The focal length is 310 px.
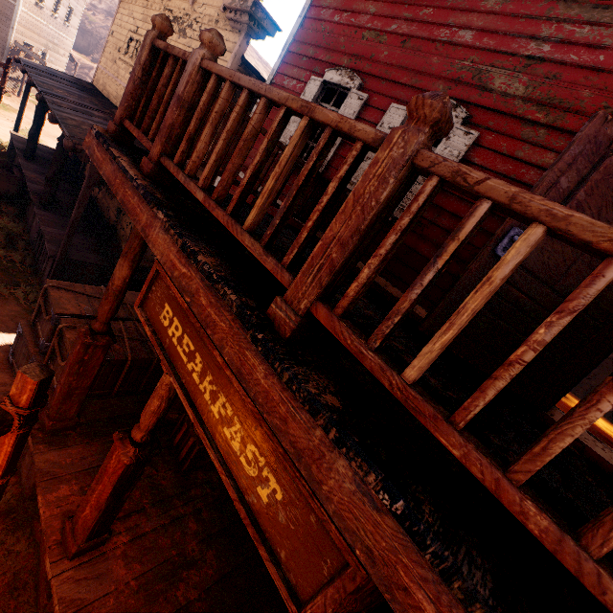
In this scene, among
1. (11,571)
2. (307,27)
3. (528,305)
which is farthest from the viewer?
(307,27)

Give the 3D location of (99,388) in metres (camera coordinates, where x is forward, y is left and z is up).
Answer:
(5.00, 3.39, -1.34)

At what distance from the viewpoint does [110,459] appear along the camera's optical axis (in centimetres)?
301

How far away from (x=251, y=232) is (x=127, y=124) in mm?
2093

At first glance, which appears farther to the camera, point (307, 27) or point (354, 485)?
point (307, 27)

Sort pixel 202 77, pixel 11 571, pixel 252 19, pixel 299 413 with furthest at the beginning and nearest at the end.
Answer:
pixel 252 19 → pixel 11 571 → pixel 202 77 → pixel 299 413

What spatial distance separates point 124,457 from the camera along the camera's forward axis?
2.81 metres

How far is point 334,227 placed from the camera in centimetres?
130

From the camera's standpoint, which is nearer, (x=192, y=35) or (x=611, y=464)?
(x=611, y=464)

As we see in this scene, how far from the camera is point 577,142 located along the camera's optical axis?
8.00ft

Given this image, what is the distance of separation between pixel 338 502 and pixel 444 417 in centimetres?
45

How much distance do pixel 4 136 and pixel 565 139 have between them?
2111cm

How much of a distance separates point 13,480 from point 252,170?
567cm

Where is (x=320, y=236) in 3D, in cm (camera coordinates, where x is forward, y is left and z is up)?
(525, -24, 121)

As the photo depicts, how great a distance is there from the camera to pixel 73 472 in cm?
394

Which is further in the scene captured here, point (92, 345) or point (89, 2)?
point (89, 2)

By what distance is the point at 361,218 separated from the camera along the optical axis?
123cm

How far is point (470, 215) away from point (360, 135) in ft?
1.96

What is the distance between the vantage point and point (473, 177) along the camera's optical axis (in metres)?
1.02

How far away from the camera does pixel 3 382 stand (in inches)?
211

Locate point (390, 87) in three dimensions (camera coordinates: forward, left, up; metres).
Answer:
(4.79, -1.31, 3.42)

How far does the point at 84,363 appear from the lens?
3.86m

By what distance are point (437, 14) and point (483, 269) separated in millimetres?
4264
